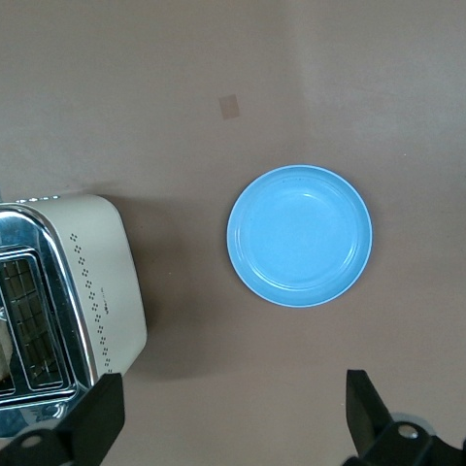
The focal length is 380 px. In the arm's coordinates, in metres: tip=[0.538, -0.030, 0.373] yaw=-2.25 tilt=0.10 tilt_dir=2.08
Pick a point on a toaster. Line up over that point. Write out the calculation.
Toaster: pixel (51, 257)
Where the gripper would land: (264, 232)
Gap right in the image ≈ -0.202 m
Gap up in the image ≈ 0.009 m, ignoring height (the point only appears below the landing spot because of the viewpoint)
Image right, in the arm's axes = (cos(yaw), sin(yaw)) = (cos(-2.25), sin(-2.25)) = (-0.628, -0.778)
Image up, in the arm's axes = (-sin(yaw), cos(yaw)) = (0.778, -0.628)
Move = gap right × image right + gap up × image up = -0.202 × (-0.628, -0.778) + 0.009 × (0.778, -0.628) = (0.134, 0.152) m
New position = tip + move = (0.538, -0.030) + (0.134, 0.152) = (0.672, 0.122) m
Distance to move = √(0.134² + 0.152²) = 0.203 m
Lined up already (within 0.02 m)? 0.203 ≥ 0.02, so no
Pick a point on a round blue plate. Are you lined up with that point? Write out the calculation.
Round blue plate: pixel (300, 228)
Where the gripper would land: (264, 232)
Gap right in the image ≈ 0.052 m
Gap up in the image ≈ 0.004 m
Image right, in the arm's axes = (cos(yaw), sin(yaw)) = (cos(-2.25), sin(-2.25)) = (-0.628, -0.778)
Image up, in the arm's axes = (-sin(yaw), cos(yaw)) = (0.778, -0.628)
Move = gap right × image right + gap up × image up = 0.052 × (-0.628, -0.778) + 0.004 × (0.778, -0.628) = (-0.030, -0.043) m
New position = tip + move = (0.538, -0.030) + (-0.030, -0.043) = (0.508, -0.073) m
Distance to move = √((-0.030)² + (-0.043)²) = 0.052 m
Lined up (within 0.02 m)? 0.052 ≥ 0.02, so no
